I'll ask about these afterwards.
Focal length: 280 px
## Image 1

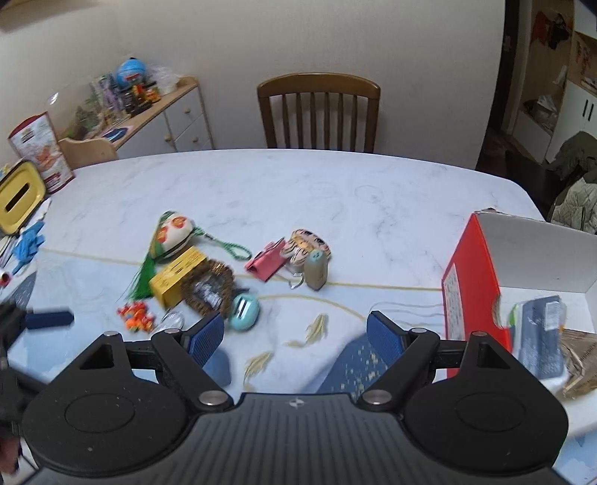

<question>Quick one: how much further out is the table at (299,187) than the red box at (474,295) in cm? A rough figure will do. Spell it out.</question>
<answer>Twenty-four centimetres</answer>
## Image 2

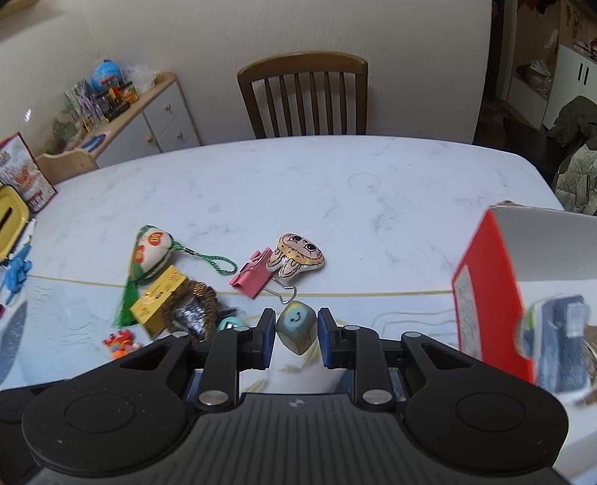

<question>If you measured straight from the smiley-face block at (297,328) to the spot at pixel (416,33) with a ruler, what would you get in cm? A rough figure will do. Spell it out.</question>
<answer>One hundred eleven centimetres</answer>
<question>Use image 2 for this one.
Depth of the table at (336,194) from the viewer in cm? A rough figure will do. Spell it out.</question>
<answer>Thirty-six centimetres</answer>
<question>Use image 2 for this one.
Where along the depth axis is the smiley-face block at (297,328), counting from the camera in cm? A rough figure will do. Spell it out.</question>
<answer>Fourteen centimetres</answer>
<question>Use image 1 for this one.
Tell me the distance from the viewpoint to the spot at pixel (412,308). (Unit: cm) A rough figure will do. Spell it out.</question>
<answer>Twenty-eight centimetres</answer>
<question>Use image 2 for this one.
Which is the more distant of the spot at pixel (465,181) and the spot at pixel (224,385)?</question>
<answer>The spot at pixel (465,181)</answer>
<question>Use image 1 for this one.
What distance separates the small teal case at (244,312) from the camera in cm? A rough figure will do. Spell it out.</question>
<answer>Twenty-eight centimetres</answer>
